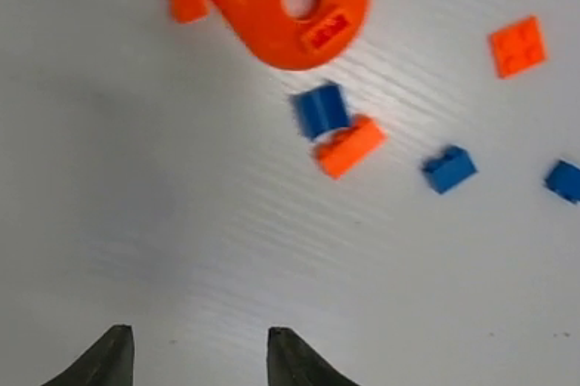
Suppose a camera move to centre the orange brick at [518, 49] is too small. Which side of centre will the orange brick at [518, 49] still be on, right or left? Right.
With pixel x growing to the right, is the gripper's x-coordinate smaller or larger than the orange brick at [518, 49]'s in the camera image? Smaller.
